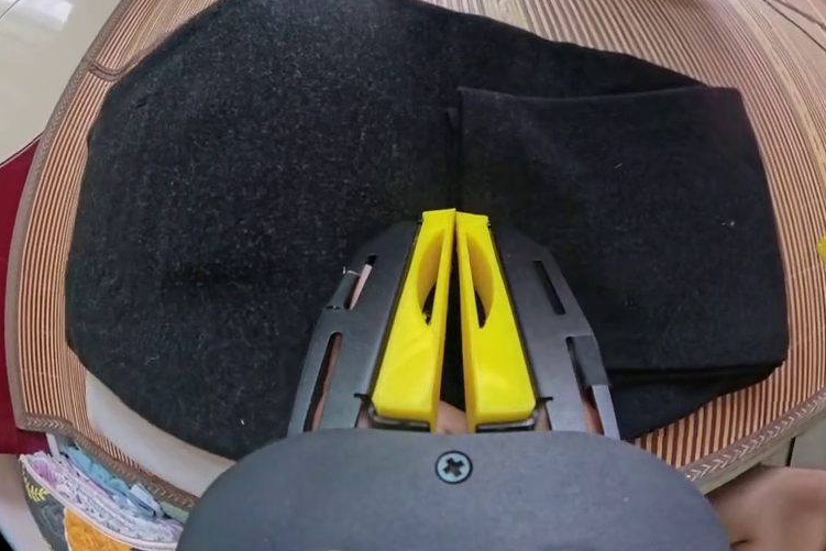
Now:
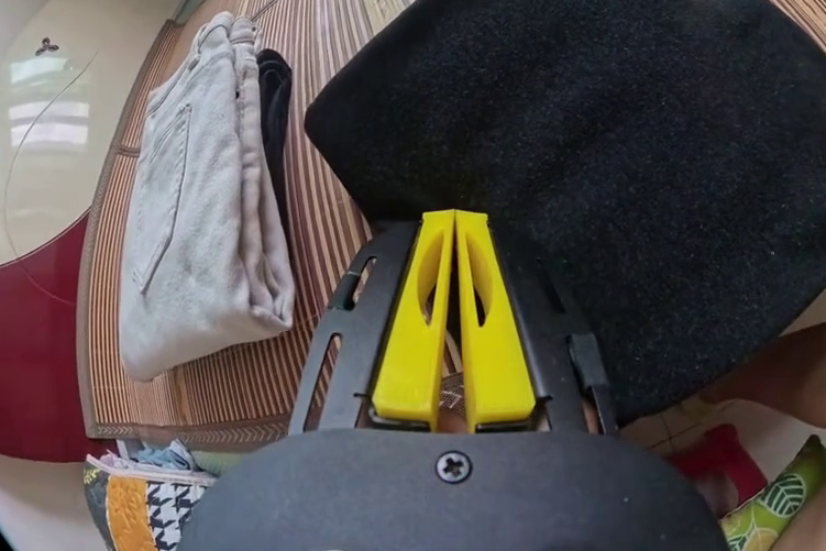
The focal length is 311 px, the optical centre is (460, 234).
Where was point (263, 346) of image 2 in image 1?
hidden
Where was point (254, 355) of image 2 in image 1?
hidden
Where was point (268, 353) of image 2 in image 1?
hidden
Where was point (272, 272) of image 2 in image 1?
hidden
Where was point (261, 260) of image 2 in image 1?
hidden
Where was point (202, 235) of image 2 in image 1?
hidden
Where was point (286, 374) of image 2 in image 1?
hidden
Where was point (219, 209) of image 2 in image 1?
hidden
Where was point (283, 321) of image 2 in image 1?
hidden
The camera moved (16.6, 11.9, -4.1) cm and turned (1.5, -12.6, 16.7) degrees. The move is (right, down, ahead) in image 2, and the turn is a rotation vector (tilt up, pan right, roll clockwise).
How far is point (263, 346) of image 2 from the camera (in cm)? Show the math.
Match in image 1: hidden, so can't triangulate
Depth by eye ≈ 26.9 cm
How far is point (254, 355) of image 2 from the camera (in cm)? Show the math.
Match in image 1: hidden, so can't triangulate
Depth by eye ≈ 27.1 cm
